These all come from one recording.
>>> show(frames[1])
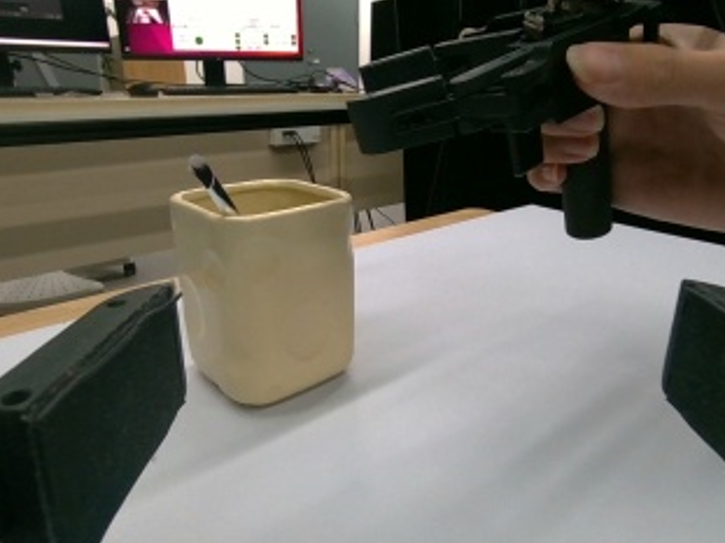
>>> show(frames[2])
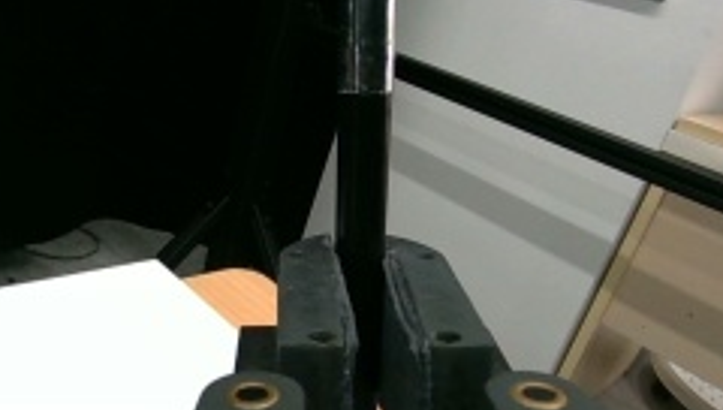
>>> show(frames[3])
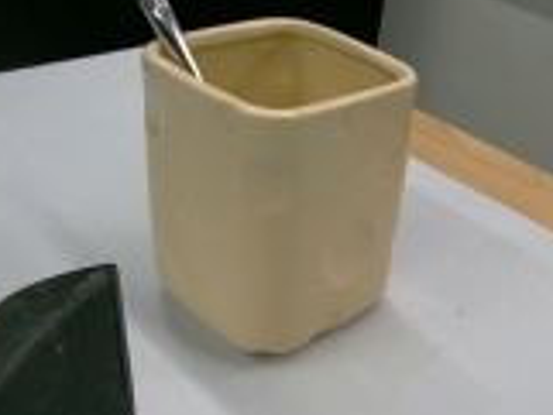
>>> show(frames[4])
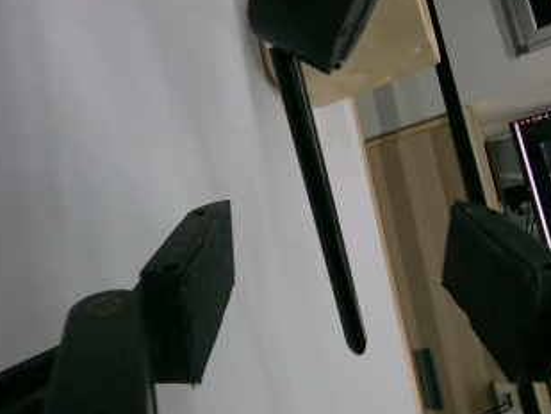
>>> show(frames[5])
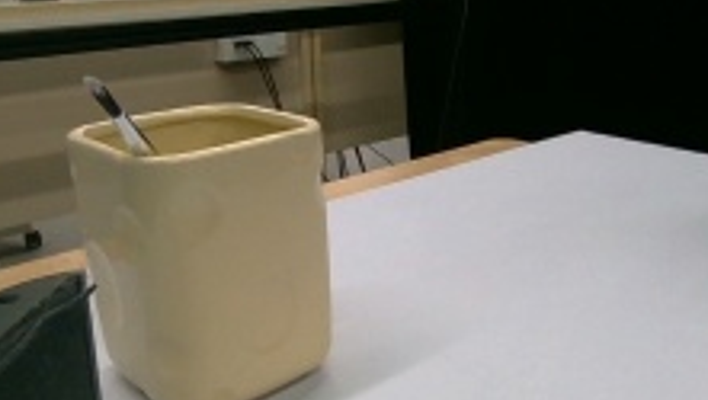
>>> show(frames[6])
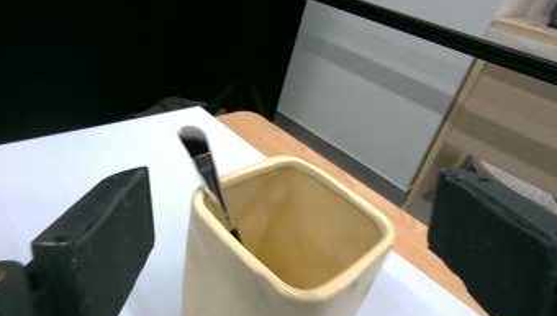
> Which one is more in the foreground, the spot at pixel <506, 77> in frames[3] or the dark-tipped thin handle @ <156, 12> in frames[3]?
dark-tipped thin handle @ <156, 12> in frames[3]
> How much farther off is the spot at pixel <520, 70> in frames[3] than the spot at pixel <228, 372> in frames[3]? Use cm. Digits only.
123.9
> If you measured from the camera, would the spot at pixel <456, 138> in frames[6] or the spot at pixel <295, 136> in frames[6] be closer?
spot at pixel <456, 138> in frames[6]
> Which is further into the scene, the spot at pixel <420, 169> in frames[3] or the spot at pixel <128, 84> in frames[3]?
spot at pixel <128, 84> in frames[3]
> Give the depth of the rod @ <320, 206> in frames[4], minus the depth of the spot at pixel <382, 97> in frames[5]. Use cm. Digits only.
-176.1
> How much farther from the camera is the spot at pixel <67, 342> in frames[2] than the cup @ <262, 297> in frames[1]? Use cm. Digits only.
11.1
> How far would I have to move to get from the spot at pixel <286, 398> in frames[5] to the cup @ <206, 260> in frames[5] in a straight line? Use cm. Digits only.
7.8
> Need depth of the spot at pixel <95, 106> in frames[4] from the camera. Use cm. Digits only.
15.0
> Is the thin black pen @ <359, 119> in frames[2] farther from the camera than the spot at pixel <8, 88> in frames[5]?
No
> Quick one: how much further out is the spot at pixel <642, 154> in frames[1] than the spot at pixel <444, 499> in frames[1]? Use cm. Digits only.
5.2
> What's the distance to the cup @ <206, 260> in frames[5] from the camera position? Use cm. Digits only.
24.6
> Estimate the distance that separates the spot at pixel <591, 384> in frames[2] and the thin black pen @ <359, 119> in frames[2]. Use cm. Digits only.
165.2
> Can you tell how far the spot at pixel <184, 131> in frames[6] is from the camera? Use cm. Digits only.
16.3
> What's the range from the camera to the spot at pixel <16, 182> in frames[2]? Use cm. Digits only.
127.1
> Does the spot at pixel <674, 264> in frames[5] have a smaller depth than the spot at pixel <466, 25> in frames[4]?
Yes
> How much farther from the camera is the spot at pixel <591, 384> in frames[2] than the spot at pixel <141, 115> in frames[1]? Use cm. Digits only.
48.8
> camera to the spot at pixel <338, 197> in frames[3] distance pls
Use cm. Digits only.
26.7
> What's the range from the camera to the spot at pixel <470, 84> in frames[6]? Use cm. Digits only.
119.2
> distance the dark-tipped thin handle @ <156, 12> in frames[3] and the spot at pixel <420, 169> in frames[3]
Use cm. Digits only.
21.1
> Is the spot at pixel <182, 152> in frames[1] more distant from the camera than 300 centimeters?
No
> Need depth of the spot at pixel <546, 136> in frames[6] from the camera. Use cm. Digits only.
110.7
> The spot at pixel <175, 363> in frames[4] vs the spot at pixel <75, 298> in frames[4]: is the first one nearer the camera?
Yes
